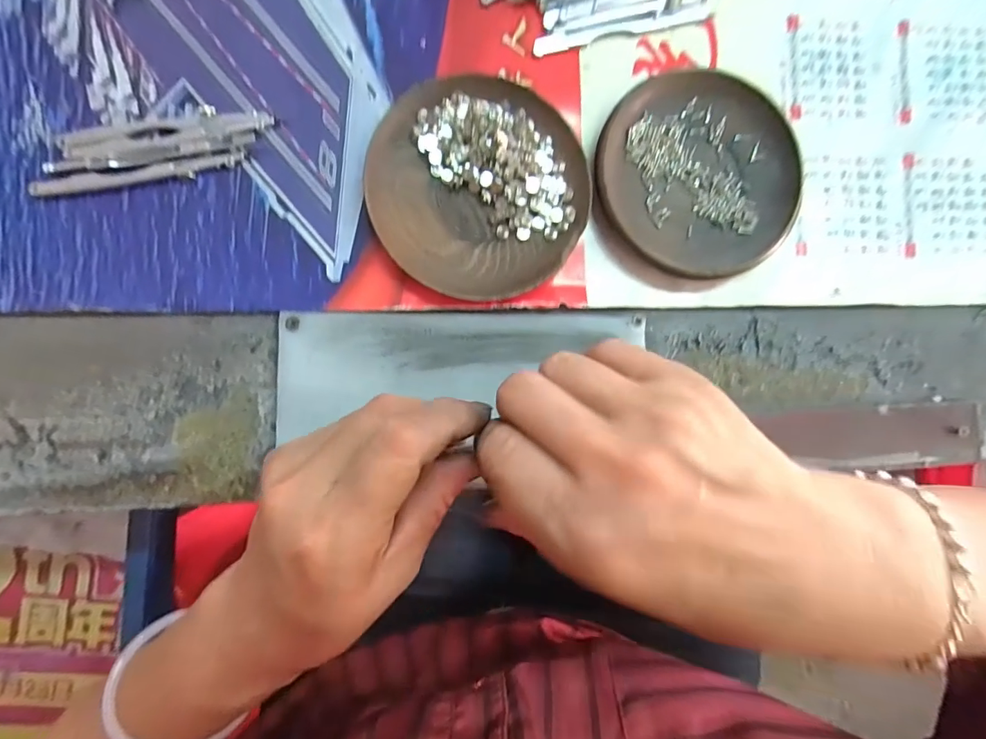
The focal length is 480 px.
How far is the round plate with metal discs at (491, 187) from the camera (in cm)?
25.7
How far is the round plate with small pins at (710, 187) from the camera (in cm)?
26.7
